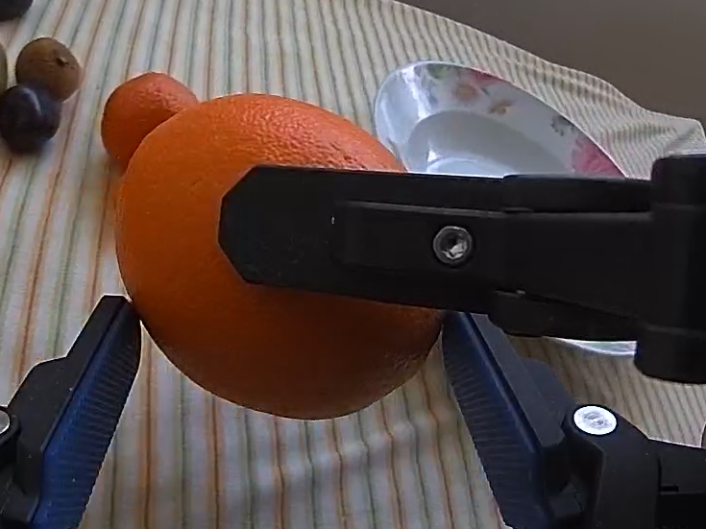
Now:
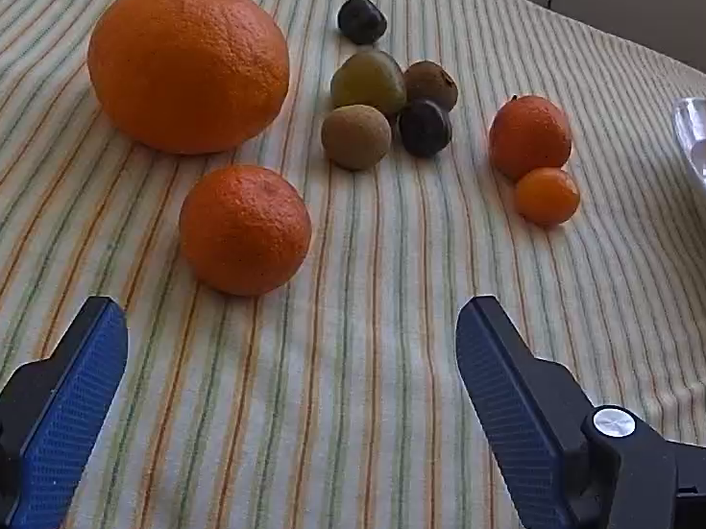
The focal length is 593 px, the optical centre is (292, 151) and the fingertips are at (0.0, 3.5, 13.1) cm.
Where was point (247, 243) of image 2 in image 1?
out of view
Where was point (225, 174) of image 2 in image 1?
out of view
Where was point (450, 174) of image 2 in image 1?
[48, 172]
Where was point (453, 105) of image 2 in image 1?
[77, 86]
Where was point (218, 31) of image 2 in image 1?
out of view
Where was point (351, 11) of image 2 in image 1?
out of view
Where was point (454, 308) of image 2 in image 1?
out of view
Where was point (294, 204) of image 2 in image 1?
out of view
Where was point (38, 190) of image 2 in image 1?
out of view
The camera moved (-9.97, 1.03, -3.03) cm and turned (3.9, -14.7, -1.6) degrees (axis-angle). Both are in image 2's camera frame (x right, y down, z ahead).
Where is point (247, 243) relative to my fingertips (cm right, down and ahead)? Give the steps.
Same point in image 1: out of view, so can't triangulate
Depth ~ 15.7 cm
Right of the camera = (x - centre x) * depth / focal length = (247 - 292) * 15.7 / 593 = -1.2 cm
Down from the camera = (y - centre y) * depth / focal length = (243 - 151) * 15.7 / 593 = 2.4 cm
Offset = (right, down, depth) - fingertips = (-1.2, 2.4, 15.7) - (0.0, 3.5, 13.1) = (-1.2, -1.1, 2.6) cm
Would the fingertips close on that exact spot? no
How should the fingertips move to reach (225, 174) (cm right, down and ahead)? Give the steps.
Same point in image 1: out of view, so can't triangulate
Depth ~ 16.9 cm
Right of the camera = (x - centre x) * depth / focal length = (225 - 292) * 16.9 / 593 = -1.9 cm
Down from the camera = (y - centre y) * depth / focal length = (174 - 151) * 16.9 / 593 = 0.7 cm
Offset = (right, down, depth) - fingertips = (-1.9, 0.7, 16.9) - (0.0, 3.5, 13.1) = (-1.9, -2.8, 3.8) cm
Would the fingertips close on that exact spot? no
